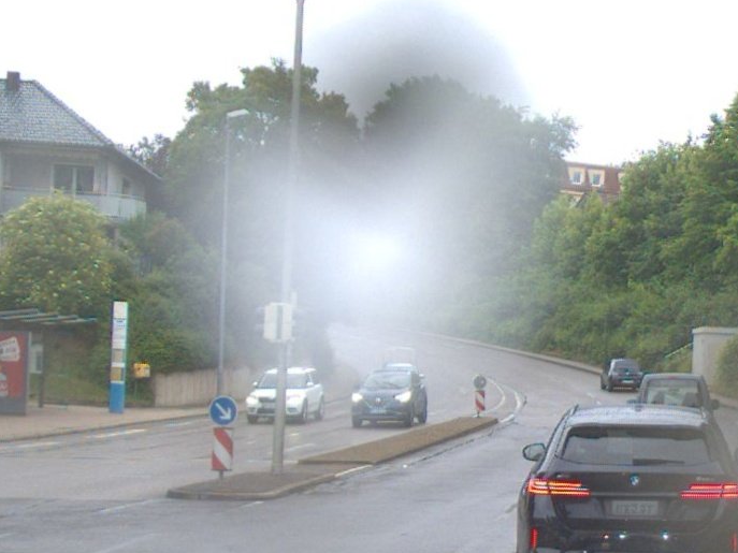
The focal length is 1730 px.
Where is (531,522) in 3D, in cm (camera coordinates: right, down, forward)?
(115, 168, 1235)

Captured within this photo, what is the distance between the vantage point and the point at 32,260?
208 ft

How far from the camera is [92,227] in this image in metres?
64.1

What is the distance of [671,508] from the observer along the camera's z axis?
12.2 meters

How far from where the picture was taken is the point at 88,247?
208ft

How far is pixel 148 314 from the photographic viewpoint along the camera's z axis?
6329cm

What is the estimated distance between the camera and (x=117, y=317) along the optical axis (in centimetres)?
6347

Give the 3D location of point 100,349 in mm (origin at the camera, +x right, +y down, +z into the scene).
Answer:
(-9156, 2467, 62294)

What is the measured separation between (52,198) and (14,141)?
1353 centimetres

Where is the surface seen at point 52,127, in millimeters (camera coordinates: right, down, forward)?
(-12986, -5836, 75981)

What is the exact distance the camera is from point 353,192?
8064 cm

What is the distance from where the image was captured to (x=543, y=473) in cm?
1244

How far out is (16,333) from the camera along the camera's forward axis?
53.1 metres
